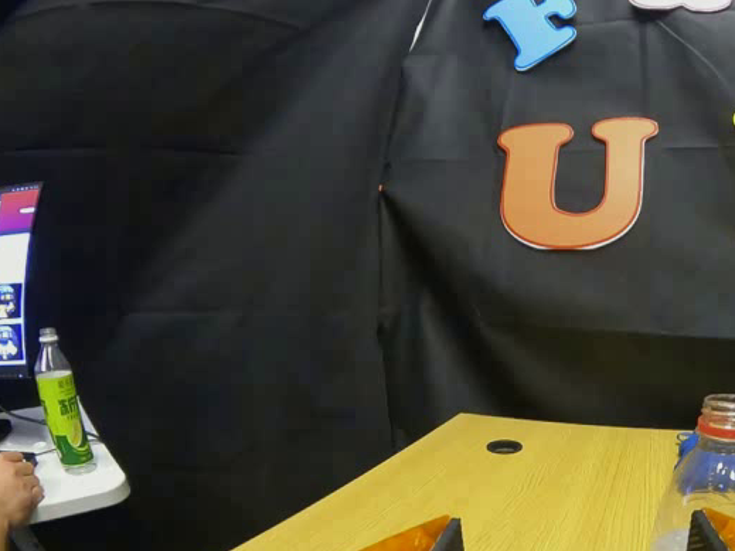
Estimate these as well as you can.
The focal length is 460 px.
Where along the depth axis is the spot at x=315, y=385, counting from the camera?
Answer: 31.7 in
How much distance separates the camera from the spot at x=618, y=436?
Answer: 22.0 in
I'd like to know the distance between the spot at x=654, y=261 and the spot at x=511, y=167.
Answer: 13.2 in
depth of the spot at x=654, y=261
Answer: 23.5 in
Where along the depth axis is the spot at x=516, y=252, counting from the camera?
Answer: 29.7 in
please estimate depth for the spot at x=275, y=453
Answer: 29.7 in
i need the depth for the spot at x=511, y=167
Answer: 31.2 in
